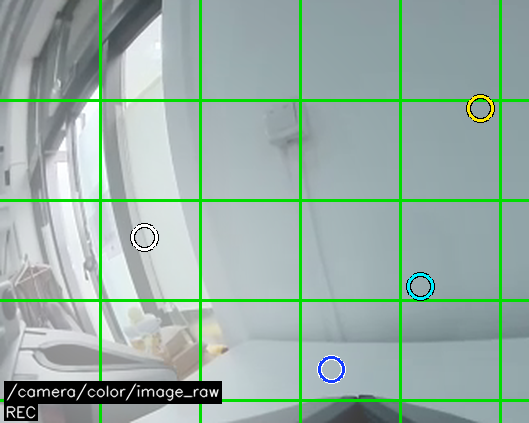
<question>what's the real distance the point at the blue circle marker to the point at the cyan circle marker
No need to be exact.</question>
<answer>about 25 cm</answer>
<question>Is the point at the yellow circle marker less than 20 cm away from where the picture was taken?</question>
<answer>no</answer>
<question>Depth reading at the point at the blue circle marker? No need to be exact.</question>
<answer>about 38 cm</answer>
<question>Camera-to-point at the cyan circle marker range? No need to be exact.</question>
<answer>about 41 cm</answer>
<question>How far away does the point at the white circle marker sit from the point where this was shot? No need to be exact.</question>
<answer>about 156 cm</answer>
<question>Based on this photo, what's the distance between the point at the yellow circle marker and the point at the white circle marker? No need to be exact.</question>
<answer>about 167 cm</answer>
